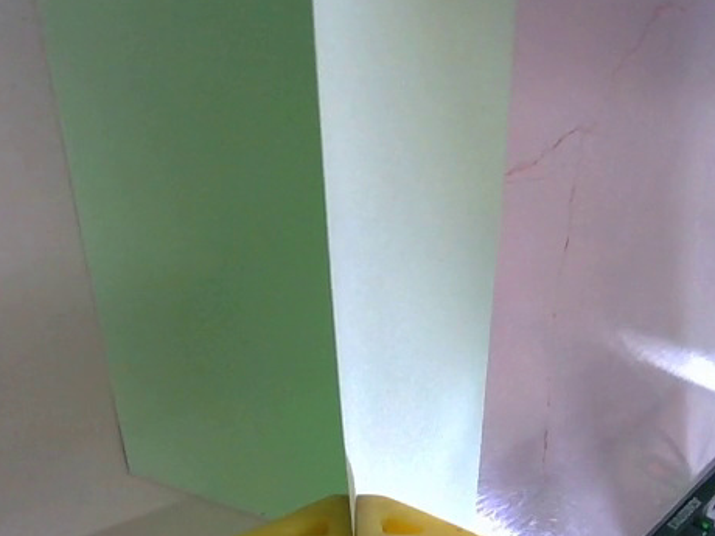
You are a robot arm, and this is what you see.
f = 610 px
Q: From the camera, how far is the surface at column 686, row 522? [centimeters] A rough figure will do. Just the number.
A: 38
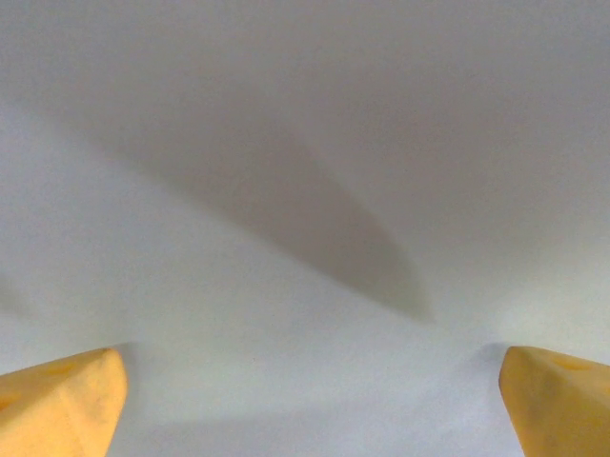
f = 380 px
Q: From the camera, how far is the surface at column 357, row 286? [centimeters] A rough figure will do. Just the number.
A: 10
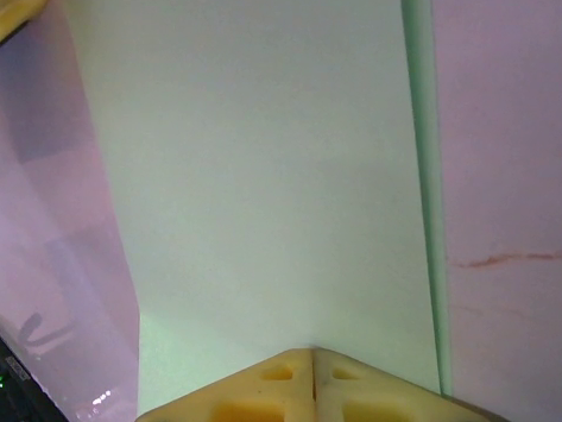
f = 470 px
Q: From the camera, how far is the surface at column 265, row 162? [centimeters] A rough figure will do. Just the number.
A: 8
